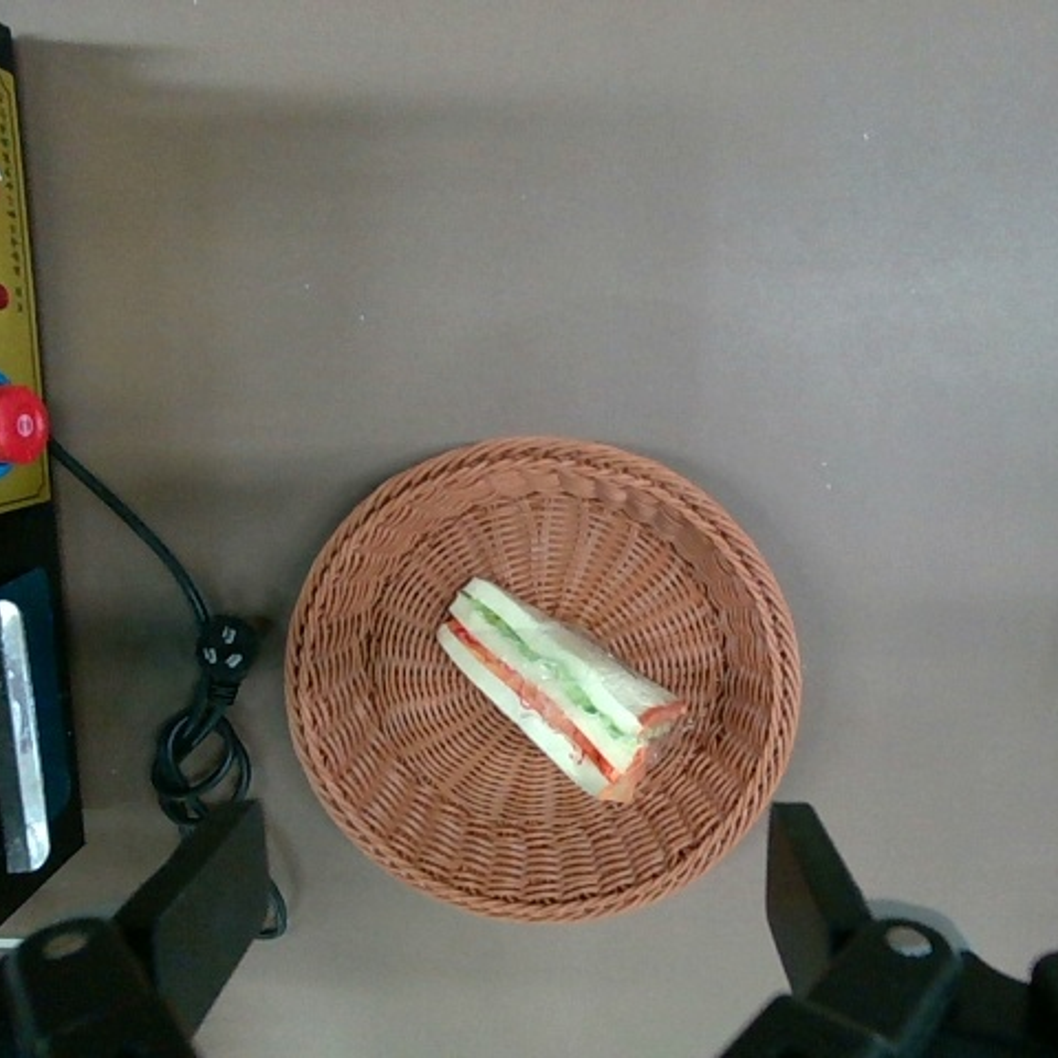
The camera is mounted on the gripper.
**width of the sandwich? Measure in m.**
0.058

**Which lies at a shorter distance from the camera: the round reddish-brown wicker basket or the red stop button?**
red stop button

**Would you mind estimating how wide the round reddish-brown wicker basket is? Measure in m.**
0.293

